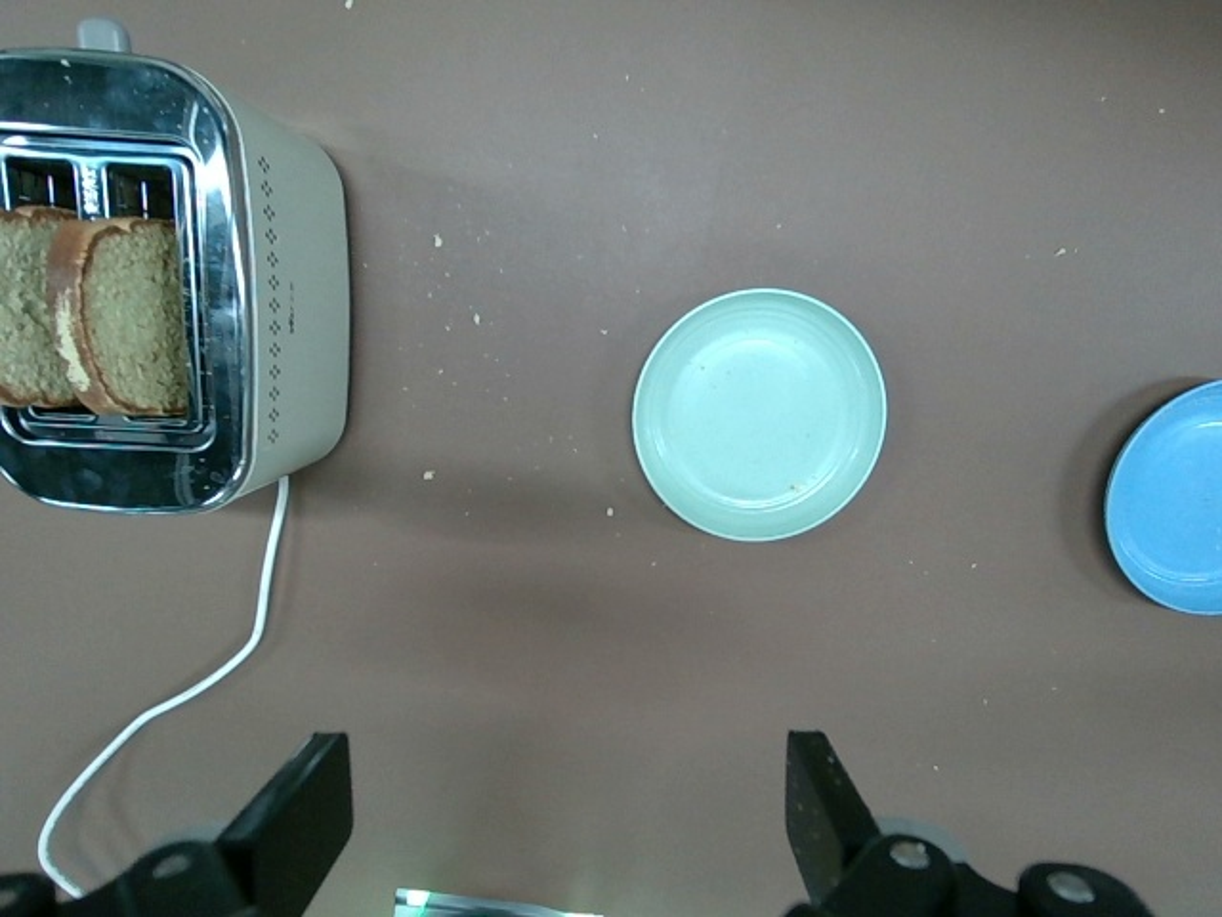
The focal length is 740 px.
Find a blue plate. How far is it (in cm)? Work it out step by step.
Pixel: (1169, 501)
Opposite edges: (1162, 405), (1162, 604)
Apparent size = 604 - 405 = 199 px
Physical size ≈ 16.7 cm
Distance from the camera = focal length · physical size / apparent size = 740 · 16.7 / 199 = 62.1 cm
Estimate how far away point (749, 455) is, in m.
0.59
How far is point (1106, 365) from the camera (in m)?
0.59
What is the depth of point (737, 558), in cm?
61.9
